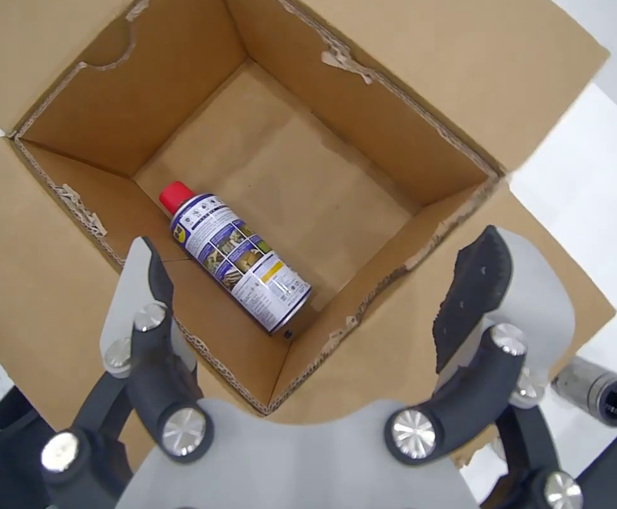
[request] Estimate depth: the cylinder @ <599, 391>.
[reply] 27.5 centimetres
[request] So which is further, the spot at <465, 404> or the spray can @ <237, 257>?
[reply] The spray can @ <237, 257>
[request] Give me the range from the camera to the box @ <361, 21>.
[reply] 19.7 centimetres
